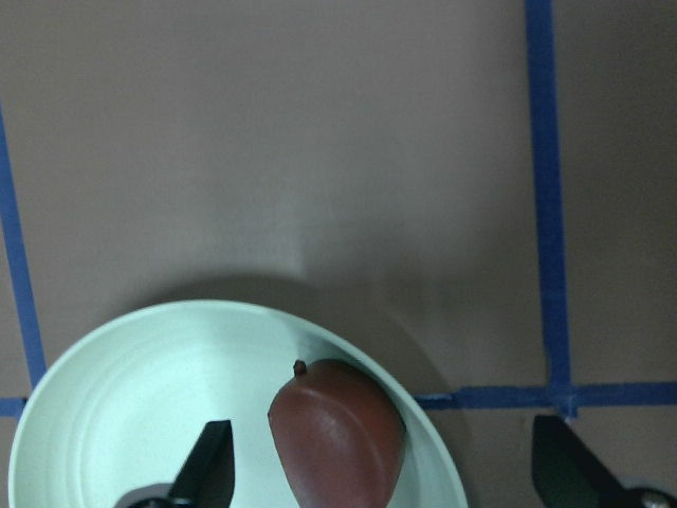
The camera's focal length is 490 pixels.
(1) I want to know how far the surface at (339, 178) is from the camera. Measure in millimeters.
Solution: 203 millimeters.
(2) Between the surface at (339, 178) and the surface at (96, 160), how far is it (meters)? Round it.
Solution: 0.11 meters.
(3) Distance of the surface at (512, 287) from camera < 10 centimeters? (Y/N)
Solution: N.
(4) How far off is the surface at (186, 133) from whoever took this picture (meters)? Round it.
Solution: 0.21 meters.
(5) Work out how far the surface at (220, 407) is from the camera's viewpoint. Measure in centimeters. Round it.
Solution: 22 centimeters.
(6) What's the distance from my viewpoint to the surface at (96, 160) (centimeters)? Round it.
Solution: 22 centimeters.
